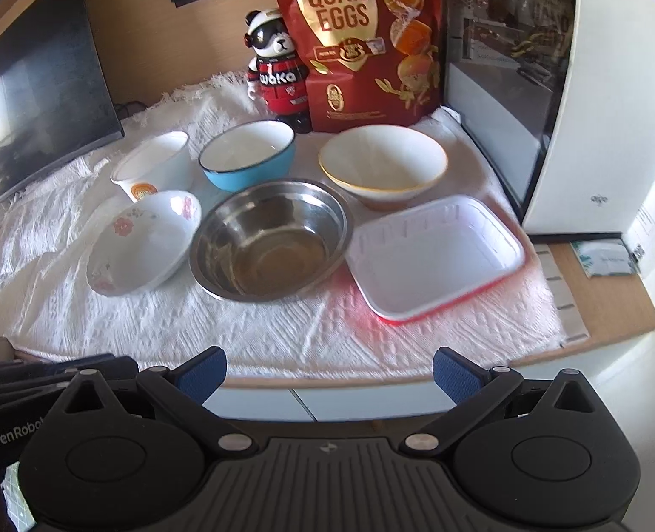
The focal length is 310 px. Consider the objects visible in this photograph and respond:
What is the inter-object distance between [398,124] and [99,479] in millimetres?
585

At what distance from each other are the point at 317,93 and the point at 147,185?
0.310 m

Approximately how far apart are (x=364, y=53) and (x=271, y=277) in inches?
14.34

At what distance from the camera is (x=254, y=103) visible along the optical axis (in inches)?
22.41

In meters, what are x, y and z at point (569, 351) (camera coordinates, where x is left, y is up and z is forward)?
(-0.251, -0.086, 0.252)

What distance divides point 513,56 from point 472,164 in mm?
166

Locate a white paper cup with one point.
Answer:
(153, 164)

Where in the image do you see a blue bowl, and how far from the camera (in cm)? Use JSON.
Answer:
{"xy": [249, 155], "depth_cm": 45.9}

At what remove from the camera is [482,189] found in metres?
0.361

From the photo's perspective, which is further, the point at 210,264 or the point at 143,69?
the point at 143,69

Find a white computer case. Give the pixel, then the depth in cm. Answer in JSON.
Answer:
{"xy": [580, 115], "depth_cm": 19.7}

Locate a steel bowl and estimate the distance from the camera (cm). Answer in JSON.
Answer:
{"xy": [270, 238], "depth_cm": 38.1}

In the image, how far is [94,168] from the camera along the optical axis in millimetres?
514

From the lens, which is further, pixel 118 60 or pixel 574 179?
pixel 118 60

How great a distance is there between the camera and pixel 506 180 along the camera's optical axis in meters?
0.346

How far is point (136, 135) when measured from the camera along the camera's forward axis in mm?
548

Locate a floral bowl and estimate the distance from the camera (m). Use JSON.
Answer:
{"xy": [142, 243], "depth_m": 0.411}

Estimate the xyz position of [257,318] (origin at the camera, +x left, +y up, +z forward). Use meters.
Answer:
(0.071, -0.054, 0.318)

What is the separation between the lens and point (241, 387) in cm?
28.4

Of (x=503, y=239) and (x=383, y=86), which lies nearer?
(x=503, y=239)

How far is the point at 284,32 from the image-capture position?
39.6cm

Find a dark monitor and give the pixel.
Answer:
(40, 102)

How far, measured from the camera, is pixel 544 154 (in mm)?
245
